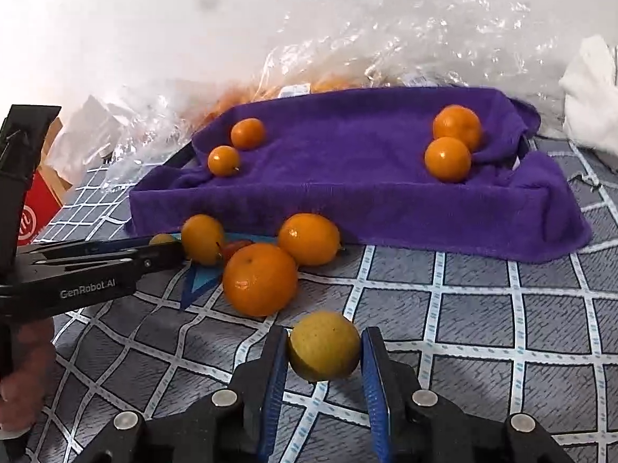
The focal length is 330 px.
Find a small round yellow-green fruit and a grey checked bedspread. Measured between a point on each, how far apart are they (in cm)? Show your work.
Small round yellow-green fruit: pixel (324, 346), depth: about 10.5 cm
Grey checked bedspread: pixel (531, 343), depth: about 12.4 cm
Gap across the image: about 9.5 cm
Depth gap = 12.4 - 10.5 = 1.9 cm
Total distance = sqrt(gap across the image^2 + depth gap^2) = sqrt(9.5^2 + 1.9^2) = 9.7 cm
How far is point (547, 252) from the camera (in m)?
0.155
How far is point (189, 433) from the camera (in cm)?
6.3
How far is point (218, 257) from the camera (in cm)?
21.1
